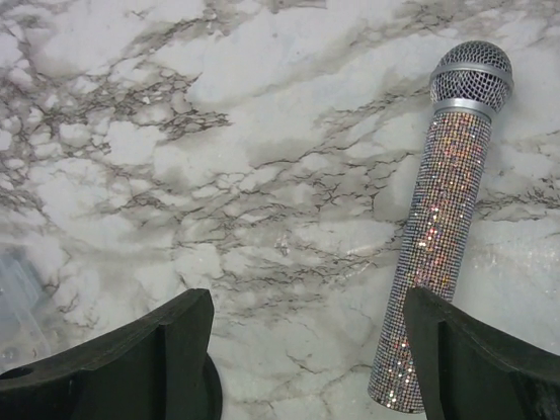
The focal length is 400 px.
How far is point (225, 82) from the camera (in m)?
0.34
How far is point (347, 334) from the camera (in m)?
0.29
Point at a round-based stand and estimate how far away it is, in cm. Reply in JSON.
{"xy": [207, 417], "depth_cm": 29.9}
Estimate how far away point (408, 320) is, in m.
0.15
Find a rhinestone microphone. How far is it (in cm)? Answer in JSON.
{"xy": [473, 76], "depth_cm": 23.8}
